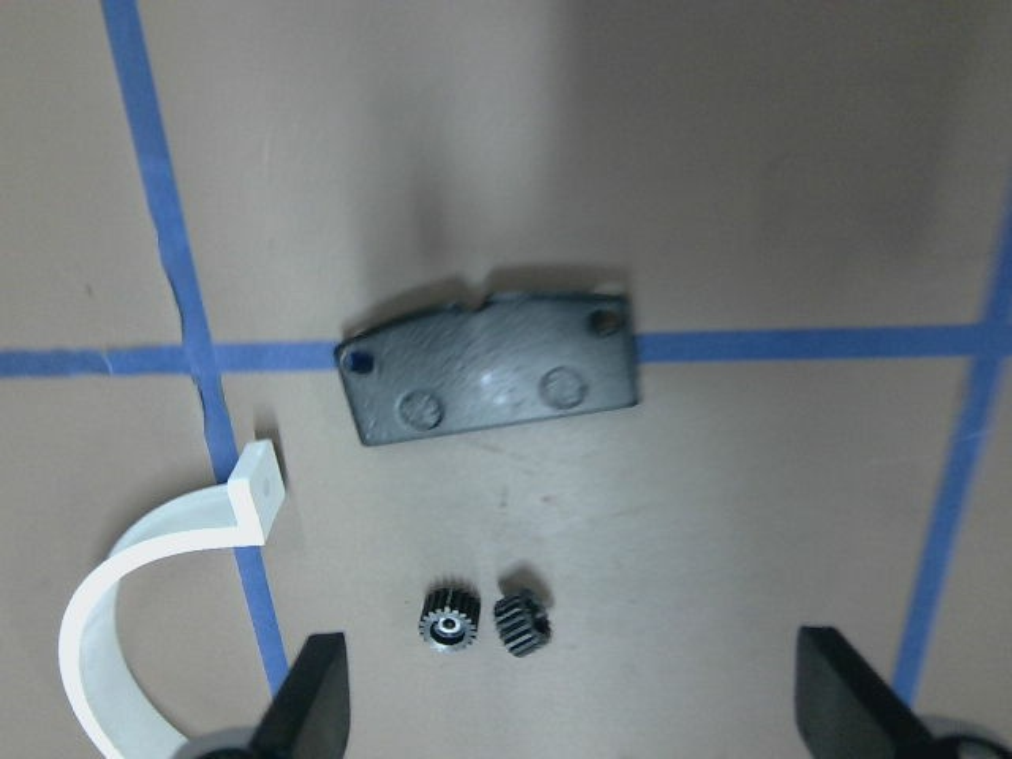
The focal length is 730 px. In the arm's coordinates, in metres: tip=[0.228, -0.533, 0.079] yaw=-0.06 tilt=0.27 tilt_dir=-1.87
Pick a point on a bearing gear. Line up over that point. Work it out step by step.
Bearing gear: pixel (448, 623)
Spot straight below the gripper: (566, 457)
Error right in the picture ~ -0.043 m
Error up in the picture ~ -0.069 m
Picture right, in the arm's axes = (cos(yaw), sin(yaw)) = (cos(-0.06), sin(-0.06)) = (0.998, -0.060)
Picture up, in the arm's axes = (-sin(yaw), cos(yaw)) = (0.060, 0.998)
Move = error right * picture right + error up * picture up = -0.043 * (0.998, -0.060) + (-0.069) * (0.060, 0.998) = (-0.047, -0.066) m
Target = tip + move = (0.228, -0.533) + (-0.047, -0.066) = (0.181, -0.599) m
Length of the move = sqrt((-0.047)**2 + (-0.066)**2) = 0.081 m
Lined up to begin with (within 0.02 m)? 0.081 >= 0.02, so no
